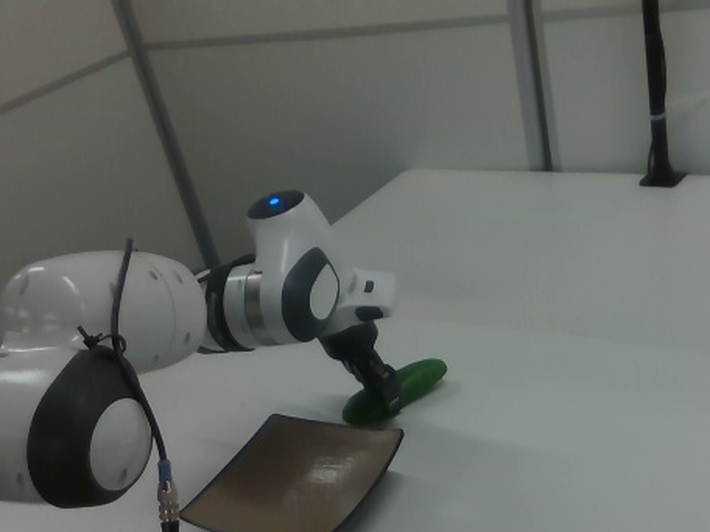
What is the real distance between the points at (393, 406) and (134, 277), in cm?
54.3
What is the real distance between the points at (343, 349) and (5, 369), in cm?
53.4
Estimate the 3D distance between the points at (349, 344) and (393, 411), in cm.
14.0
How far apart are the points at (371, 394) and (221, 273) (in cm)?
33.2
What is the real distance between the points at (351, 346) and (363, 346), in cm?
1.7
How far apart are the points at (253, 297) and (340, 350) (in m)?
0.19
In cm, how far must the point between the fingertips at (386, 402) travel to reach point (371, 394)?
2.6
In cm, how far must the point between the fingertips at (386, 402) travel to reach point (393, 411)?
3.7
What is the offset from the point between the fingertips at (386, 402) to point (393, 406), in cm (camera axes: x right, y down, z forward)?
1.2, 0.5, -4.1
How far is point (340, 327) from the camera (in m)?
1.16
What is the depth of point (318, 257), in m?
1.07
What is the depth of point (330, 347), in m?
1.20
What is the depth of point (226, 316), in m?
1.04
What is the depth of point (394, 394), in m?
1.25
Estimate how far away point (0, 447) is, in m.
0.66
